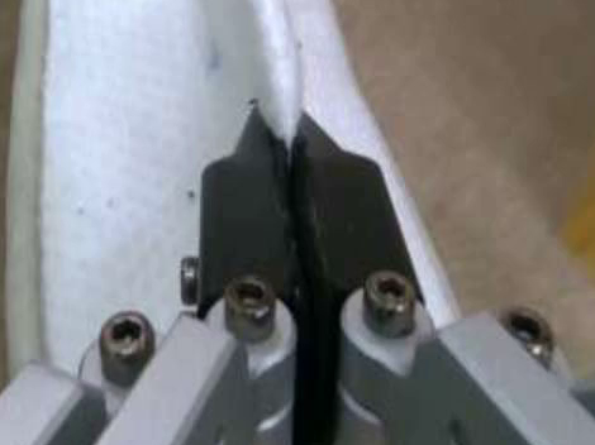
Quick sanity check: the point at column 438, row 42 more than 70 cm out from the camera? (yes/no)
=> no
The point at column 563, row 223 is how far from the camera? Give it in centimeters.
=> 44.5 cm
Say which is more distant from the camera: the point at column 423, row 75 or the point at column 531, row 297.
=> the point at column 423, row 75
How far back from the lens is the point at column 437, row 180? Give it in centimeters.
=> 40.6 cm
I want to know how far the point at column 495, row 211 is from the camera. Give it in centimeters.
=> 42.2 cm
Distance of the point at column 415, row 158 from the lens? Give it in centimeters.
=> 40.6 cm
